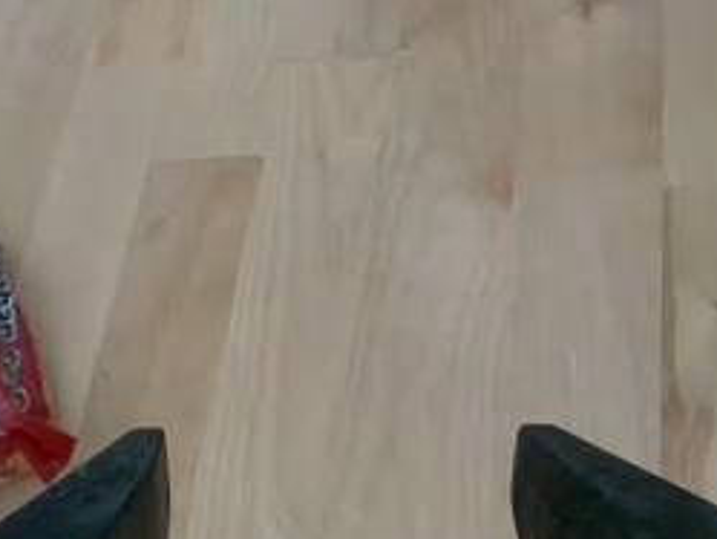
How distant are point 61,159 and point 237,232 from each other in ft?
0.308

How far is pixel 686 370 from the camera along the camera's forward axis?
280mm

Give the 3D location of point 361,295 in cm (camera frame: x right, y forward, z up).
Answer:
(0.0, 31.6, -0.9)

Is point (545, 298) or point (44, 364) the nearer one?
point (545, 298)

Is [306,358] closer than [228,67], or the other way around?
[306,358]

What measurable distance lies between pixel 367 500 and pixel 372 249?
3.46 inches

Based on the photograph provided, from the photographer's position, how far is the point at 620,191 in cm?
31.4

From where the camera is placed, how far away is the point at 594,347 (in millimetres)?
289

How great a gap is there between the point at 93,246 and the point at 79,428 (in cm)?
7.5

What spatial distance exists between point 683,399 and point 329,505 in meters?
0.107

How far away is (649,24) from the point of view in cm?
34.4

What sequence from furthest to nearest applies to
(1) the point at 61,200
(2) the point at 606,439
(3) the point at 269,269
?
(1) the point at 61,200 → (3) the point at 269,269 → (2) the point at 606,439

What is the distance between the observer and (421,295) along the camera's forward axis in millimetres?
311

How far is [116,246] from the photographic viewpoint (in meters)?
0.351

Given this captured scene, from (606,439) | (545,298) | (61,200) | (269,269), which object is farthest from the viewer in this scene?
(61,200)

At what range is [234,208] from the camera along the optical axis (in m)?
0.346

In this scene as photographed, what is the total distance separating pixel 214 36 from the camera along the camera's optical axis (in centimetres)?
39.4

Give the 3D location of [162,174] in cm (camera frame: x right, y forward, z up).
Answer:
(-7.7, 36.3, 3.7)

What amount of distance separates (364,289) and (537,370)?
6.4 cm

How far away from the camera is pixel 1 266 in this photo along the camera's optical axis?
33.5 cm

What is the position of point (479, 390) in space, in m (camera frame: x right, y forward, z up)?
(0.036, 0.290, -0.037)

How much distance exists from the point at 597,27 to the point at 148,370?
20.1cm

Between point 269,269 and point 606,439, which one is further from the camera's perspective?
point 269,269
